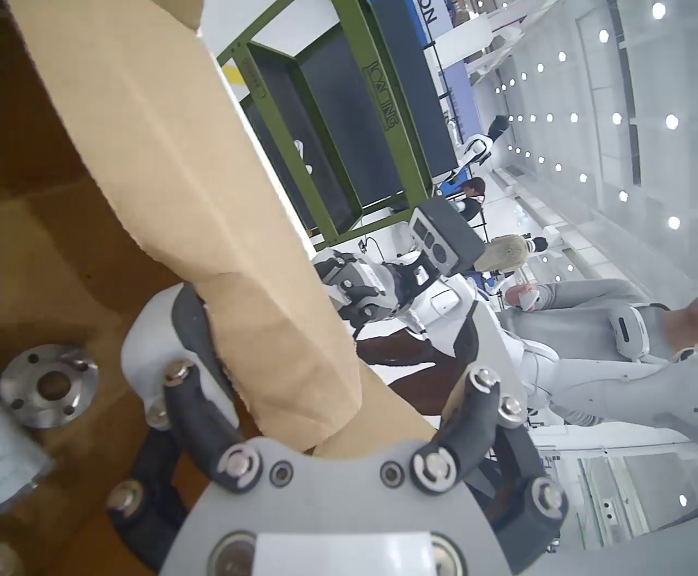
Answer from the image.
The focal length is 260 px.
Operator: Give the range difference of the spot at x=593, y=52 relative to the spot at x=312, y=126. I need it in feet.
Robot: 7.8 ft
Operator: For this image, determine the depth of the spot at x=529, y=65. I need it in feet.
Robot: 16.3 ft
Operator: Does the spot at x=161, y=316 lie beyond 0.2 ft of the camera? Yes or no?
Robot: yes
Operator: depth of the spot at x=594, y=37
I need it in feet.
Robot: 10.8 ft
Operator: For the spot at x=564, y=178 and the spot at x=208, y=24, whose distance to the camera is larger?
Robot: the spot at x=564, y=178
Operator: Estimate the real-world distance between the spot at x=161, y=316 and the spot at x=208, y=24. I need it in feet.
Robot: 6.4 ft
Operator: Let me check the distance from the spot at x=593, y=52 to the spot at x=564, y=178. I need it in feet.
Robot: 8.3 ft
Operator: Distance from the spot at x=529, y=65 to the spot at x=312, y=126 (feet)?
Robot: 22.8 ft
